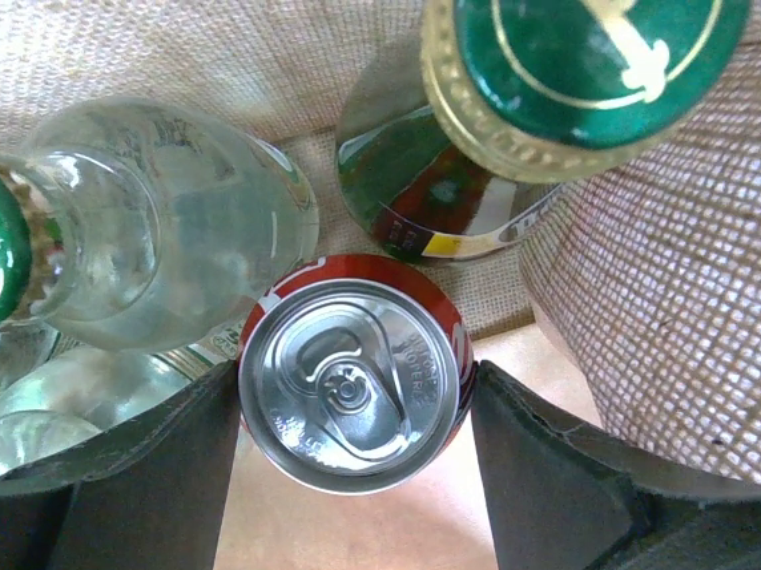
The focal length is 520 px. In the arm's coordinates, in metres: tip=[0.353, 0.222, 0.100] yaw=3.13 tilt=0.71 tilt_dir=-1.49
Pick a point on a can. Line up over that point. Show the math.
Can: at (358, 366)
Going straight down, the gripper lands at: (350, 376)
Error right in the picture ≈ 0.003 m
Error up in the picture ≈ 0.009 m
Picture right, in the arm's axes = (cos(yaw), sin(yaw)) = (cos(3.13), sin(3.13)) = (-1.000, 0.012)
Picture up, in the arm's axes = (-sin(yaw), cos(yaw)) = (-0.012, -1.000)
Move = error right * picture right + error up * picture up = 0.003 * (-1.000, 0.012) + 0.009 * (-0.012, -1.000) = (-0.003, -0.009) m
New position = tip + move = (0.353, 0.222) + (-0.003, -0.009) = (0.350, 0.213) m
Length of the move = sqrt((-0.003)^2 + (-0.009)^2) = 0.009 m
Lined up before moving (within 0.02 m)? 0.009 < 0.02, so yes
